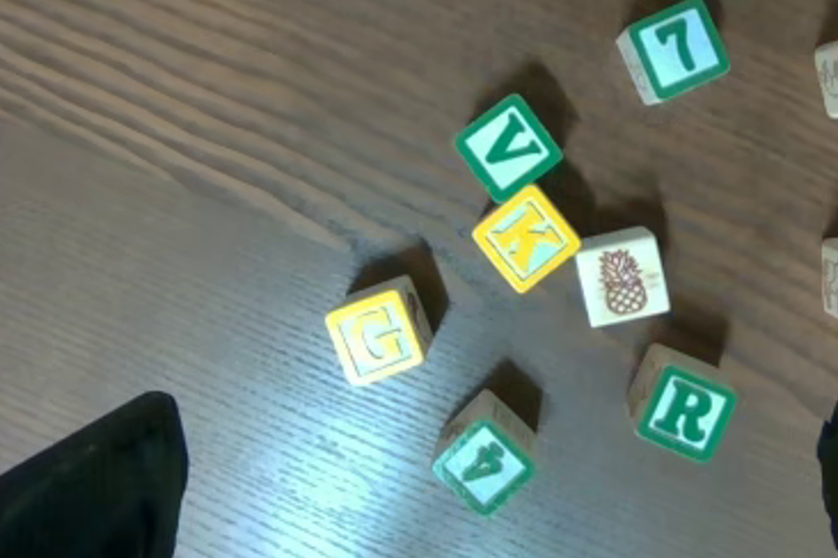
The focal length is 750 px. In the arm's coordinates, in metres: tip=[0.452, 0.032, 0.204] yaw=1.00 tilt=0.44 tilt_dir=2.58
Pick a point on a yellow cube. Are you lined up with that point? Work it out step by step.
Yellow cube: at (525, 238)
Where the gripper would land: (497, 258)
Offset right in the image ≈ 0.010 m
Offset up in the image ≈ 0.006 m
Image right, in the arm's axes = (cos(yaw), sin(yaw)) = (cos(1.00), sin(1.00)) = (0.540, 0.841)
Image up, in the arm's axes = (-sin(yaw), cos(yaw)) = (-0.841, 0.540)
Move = offset right × image right + offset up × image up = 0.010 × (0.540, 0.841) + 0.006 × (-0.841, 0.540) = (0.000, 0.012) m
New position = tip + move = (0.452, 0.032) + (0.000, 0.012) = (0.452, 0.044) m
Length of the move = √(0.000² + 0.012²) = 0.012 m
Lined up (within 0.02 m)? 0.012 < 0.02, so yes
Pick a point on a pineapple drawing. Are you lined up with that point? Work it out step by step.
Pineapple drawing: at (626, 298)
Where the gripper would land: (497, 258)
Offset right in the image ≈ 0.047 m
Offset up in the image ≈ -0.015 m
Image right, in the arm's axes = (cos(yaw), sin(yaw)) = (cos(1.00), sin(1.00)) = (0.540, 0.841)
Image up, in the arm's axes = (-sin(yaw), cos(yaw)) = (-0.841, 0.540)
Move = offset right × image right + offset up × image up = 0.047 × (0.540, 0.841) + (-0.015) × (-0.841, 0.540) = (0.038, 0.031) m
New position = tip + move = (0.452, 0.032) + (0.038, 0.031) = (0.490, 0.063) m
Length of the move = √(0.038² + 0.031²) = 0.049 m
Lined up (within 0.02 m)? 0.049 ≥ 0.02, so no
